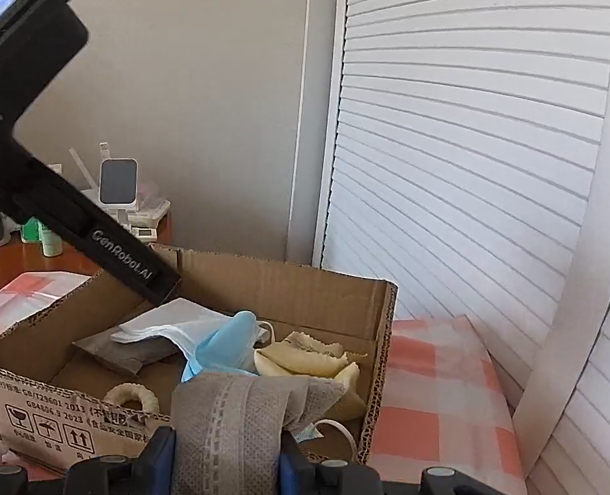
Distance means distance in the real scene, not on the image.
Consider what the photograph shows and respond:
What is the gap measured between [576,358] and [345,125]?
71.1cm

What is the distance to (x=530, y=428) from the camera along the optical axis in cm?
37.4

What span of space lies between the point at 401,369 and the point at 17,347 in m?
0.328

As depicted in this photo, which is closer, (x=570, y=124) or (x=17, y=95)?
(x=17, y=95)

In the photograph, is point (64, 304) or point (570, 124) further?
point (570, 124)

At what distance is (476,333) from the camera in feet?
1.723

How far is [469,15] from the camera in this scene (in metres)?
0.529

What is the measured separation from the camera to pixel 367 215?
0.859 meters

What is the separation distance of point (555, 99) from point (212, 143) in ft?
2.476

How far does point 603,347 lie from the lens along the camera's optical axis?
31.3 cm

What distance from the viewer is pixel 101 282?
0.405 meters

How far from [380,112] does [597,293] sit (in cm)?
54.7

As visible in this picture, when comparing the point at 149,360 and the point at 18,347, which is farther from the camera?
the point at 149,360

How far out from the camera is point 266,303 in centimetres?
47.2

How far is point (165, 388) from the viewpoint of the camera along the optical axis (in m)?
0.343

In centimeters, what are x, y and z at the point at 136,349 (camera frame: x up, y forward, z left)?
(-7.8, 35.9, 13.2)

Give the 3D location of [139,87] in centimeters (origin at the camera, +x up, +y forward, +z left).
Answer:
(34.5, 93.7, 32.9)
